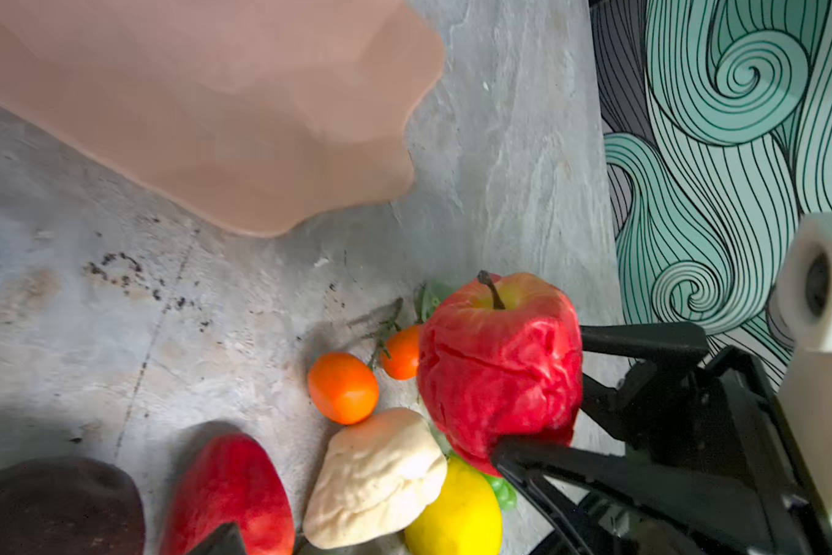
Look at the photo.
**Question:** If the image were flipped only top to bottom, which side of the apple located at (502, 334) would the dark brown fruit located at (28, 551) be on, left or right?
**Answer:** Left

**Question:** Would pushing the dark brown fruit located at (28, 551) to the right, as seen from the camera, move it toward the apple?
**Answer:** Yes

